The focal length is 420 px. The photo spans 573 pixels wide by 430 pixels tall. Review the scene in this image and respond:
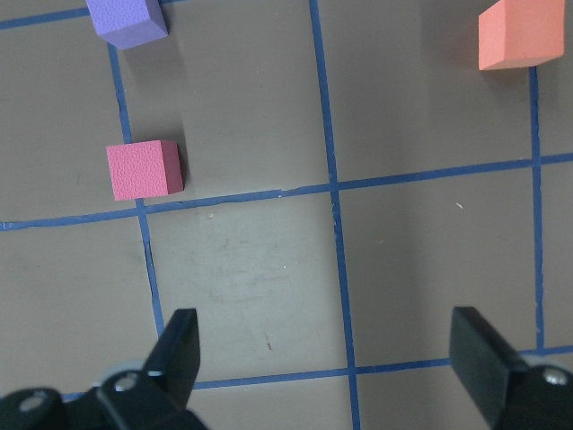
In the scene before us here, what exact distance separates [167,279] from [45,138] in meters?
0.226

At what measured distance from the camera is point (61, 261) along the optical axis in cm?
53.9

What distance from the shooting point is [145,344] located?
0.551m

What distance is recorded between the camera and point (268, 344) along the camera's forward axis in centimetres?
54.3

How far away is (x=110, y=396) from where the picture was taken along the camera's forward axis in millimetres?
95

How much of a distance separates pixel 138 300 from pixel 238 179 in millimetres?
204

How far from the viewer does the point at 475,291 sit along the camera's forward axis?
0.519 meters

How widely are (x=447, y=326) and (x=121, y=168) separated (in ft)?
1.416

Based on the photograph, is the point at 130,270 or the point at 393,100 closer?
the point at 393,100

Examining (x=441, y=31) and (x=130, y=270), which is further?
(x=130, y=270)

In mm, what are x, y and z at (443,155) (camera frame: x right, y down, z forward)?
(186, -71, 495)

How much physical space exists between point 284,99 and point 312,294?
0.241 m

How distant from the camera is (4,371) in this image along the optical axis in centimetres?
56.7

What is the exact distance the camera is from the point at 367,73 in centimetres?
48.6

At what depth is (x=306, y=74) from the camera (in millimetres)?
489

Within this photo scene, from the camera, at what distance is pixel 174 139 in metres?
0.508

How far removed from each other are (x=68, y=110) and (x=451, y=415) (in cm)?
61.6

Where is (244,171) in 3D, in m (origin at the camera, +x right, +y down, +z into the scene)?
(-0.051, -0.053, 0.510)

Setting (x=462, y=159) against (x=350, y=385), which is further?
(x=350, y=385)

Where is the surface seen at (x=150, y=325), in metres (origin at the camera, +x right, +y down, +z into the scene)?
(-0.176, 0.142, 0.546)

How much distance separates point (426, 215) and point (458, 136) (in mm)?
100
